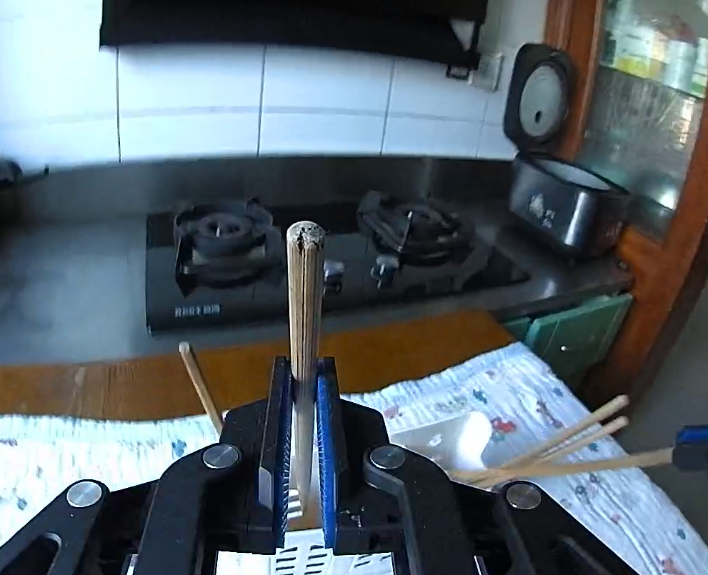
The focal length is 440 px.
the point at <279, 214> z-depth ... 99.4 centimetres
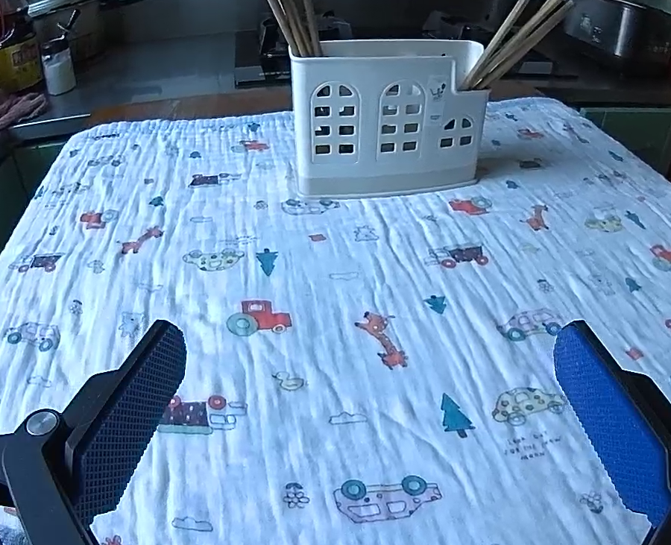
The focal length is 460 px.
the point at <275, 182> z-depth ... 47.3 centimetres
